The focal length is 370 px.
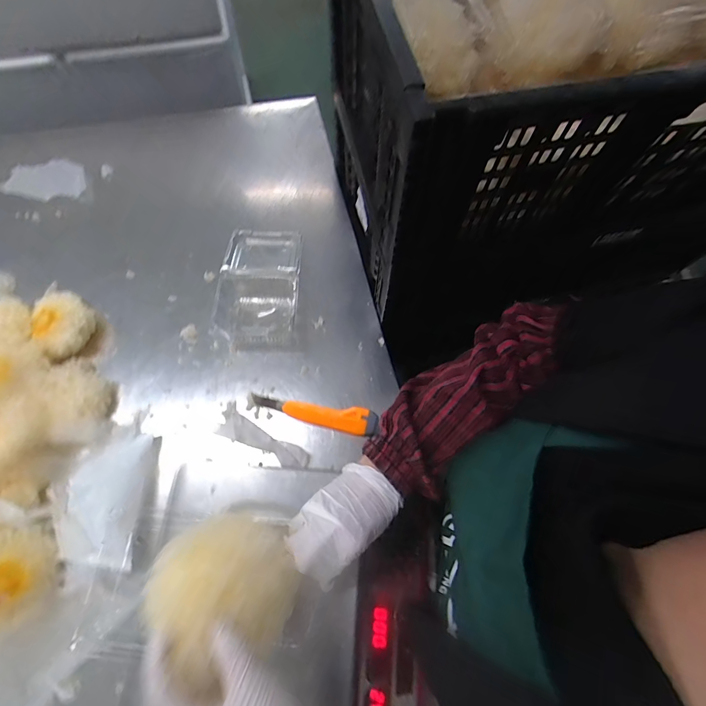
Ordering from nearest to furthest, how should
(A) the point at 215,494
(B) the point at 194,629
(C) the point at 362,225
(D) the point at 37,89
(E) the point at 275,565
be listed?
(B) the point at 194,629 < (E) the point at 275,565 < (A) the point at 215,494 < (C) the point at 362,225 < (D) the point at 37,89

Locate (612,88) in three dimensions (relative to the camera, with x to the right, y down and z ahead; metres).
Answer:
(0.192, -0.196, 0.276)

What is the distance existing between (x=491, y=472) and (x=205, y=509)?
313 millimetres

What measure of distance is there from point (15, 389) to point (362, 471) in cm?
50.4

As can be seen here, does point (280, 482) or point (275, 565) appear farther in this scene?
point (280, 482)

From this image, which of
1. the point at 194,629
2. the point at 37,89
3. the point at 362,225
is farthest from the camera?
the point at 37,89

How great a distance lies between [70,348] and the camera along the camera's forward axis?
57.7 cm

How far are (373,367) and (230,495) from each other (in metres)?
0.29

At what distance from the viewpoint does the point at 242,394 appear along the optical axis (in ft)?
1.93

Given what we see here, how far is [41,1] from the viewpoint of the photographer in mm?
835

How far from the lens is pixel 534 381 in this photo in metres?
0.36

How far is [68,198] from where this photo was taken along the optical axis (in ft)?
2.36

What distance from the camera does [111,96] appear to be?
1.02 m

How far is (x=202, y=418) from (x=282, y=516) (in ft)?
0.77

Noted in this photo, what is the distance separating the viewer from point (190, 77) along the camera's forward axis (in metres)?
1.01

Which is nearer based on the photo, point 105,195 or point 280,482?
point 280,482

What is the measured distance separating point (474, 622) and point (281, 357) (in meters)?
0.45

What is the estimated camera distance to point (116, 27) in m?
0.90

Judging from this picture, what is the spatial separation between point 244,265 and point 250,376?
0.635 ft

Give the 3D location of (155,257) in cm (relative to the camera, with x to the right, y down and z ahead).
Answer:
(-36.3, -17.5, 68.5)

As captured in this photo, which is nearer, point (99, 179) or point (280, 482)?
point (280, 482)

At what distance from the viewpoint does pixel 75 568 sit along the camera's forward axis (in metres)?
0.48

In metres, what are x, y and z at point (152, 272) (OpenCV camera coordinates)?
(-0.368, -0.147, 0.684)
